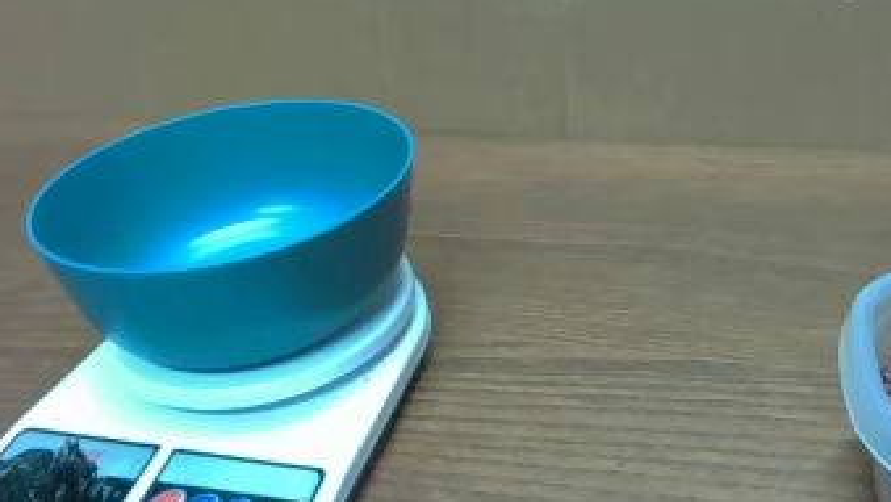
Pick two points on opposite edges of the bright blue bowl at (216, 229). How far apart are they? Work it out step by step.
Real size ≈ 13.7 cm
Edges: (61, 280), (408, 193)
Size in the image = √((408 − 61)² + (280 − 193)²) = 358 px
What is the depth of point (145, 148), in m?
0.432
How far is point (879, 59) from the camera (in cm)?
56.5
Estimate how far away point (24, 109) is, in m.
0.791
